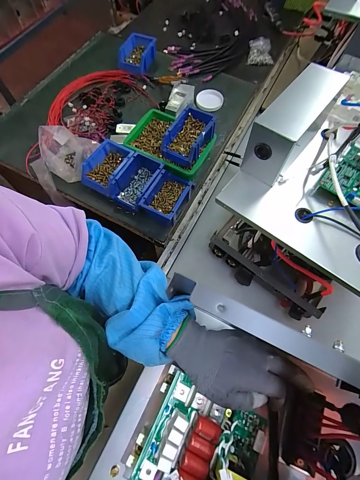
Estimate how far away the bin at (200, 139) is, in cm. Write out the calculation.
Edge pixels: (205, 112), (170, 161)
True size ≈ 18.0 cm
Apparent size = √((205 − 170)² + (161 − 112)²) = 60 px
Focal length ≈ 240 px
Distance = focal length × true size ÷ apparent size = 240 × 18.0 ÷ 60 = 72.0 cm
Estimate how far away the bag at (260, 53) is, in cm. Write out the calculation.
Edge pixels: (260, 36), (260, 65)
True size ≈ 12.8 cm
Apparent size = 65 − 36 = 29 px
Distance = focal length × true size ÷ apparent size = 240 × 12.8 ÷ 29 = 105.9 cm
